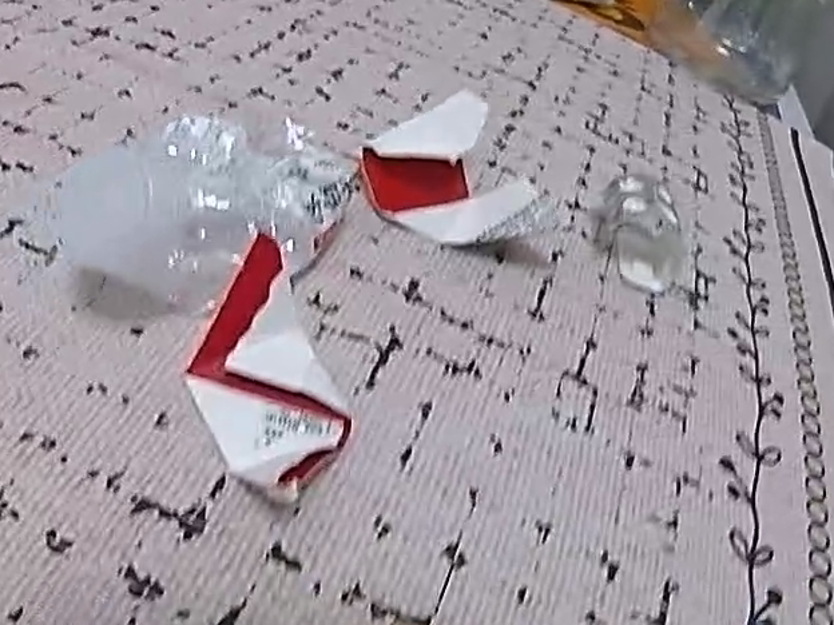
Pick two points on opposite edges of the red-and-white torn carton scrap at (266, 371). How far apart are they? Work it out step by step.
Physical span ≈ 3.5 cm
Edges: (195, 401), (313, 352)
Span in pixels = sqrt((313 - 195)^2 + (401 - 352)^2) = 128 px
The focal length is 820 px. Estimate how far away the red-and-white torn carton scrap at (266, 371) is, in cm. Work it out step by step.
Depth = focal length * physical span / span in pixels = 820 * 3.5 / 128 = 22.4 cm
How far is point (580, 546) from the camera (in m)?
0.219
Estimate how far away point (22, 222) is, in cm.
23.3
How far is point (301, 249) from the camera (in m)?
0.244
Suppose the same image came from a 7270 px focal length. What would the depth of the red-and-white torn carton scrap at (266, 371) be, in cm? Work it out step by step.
Depth = focal length * physical span / span in pixels = 7270 * 3.5 / 128 = 198.8 cm
